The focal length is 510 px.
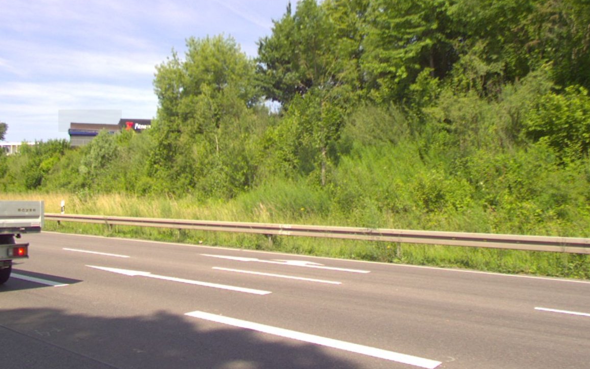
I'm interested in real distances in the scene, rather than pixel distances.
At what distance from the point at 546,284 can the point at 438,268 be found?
7.93 ft

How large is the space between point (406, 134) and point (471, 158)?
17.9 feet

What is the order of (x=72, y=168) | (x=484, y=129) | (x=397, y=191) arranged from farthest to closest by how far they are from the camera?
(x=72, y=168), (x=484, y=129), (x=397, y=191)

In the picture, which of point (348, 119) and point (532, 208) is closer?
point (532, 208)

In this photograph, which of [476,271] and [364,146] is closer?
[476,271]

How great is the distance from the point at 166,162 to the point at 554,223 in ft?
92.4

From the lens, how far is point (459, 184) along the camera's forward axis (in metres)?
18.2

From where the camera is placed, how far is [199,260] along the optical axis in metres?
12.3

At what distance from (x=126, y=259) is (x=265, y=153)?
22718 millimetres

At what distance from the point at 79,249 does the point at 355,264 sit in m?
8.18

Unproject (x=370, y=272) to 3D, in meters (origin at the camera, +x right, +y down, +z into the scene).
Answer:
(1.54, 1.78, 11.02)

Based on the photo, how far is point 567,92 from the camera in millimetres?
19839

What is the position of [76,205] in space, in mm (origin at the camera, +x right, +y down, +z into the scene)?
(-12450, 1195, 27668)

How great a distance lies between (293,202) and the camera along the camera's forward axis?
20688mm

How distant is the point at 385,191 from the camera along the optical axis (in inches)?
763

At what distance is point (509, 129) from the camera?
23918 mm

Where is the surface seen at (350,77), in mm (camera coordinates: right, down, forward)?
(3079, -6026, 30337)

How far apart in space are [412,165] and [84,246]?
13459mm

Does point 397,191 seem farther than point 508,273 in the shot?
Yes

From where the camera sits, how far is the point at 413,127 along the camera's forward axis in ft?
82.0

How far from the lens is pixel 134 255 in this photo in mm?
13358

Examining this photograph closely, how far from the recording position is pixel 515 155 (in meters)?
19.1

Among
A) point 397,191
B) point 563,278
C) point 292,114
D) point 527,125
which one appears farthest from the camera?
point 292,114
